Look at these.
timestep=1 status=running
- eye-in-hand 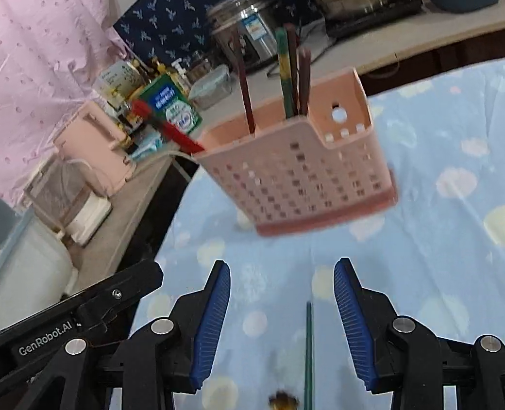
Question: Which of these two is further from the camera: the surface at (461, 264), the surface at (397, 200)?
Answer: The surface at (397, 200).

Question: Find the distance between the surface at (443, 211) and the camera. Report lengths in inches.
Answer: 10.3 inches.

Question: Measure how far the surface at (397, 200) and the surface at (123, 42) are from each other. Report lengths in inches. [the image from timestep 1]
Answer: 54.6 inches.

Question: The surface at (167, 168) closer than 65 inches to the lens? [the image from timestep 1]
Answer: Yes.

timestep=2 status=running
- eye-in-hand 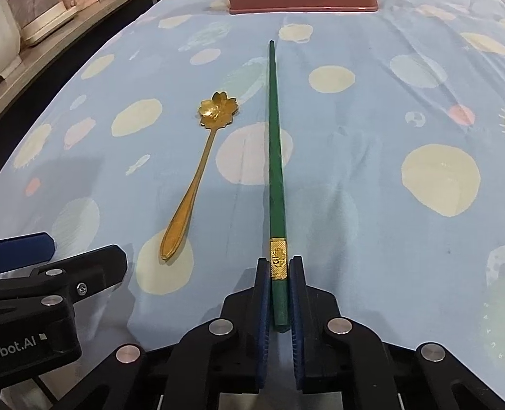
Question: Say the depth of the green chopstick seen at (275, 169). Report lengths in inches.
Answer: 6.2 inches.

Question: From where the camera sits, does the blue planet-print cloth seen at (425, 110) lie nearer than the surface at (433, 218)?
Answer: No.

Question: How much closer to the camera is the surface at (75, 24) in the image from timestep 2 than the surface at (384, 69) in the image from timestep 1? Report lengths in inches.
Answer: 6.1 inches.

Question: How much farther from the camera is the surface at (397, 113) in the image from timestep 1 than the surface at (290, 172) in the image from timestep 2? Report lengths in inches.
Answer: 9.8 inches.

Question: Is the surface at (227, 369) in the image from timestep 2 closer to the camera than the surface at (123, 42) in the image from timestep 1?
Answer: Yes.

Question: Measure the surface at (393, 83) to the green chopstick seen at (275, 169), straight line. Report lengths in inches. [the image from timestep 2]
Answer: 4.5 inches.

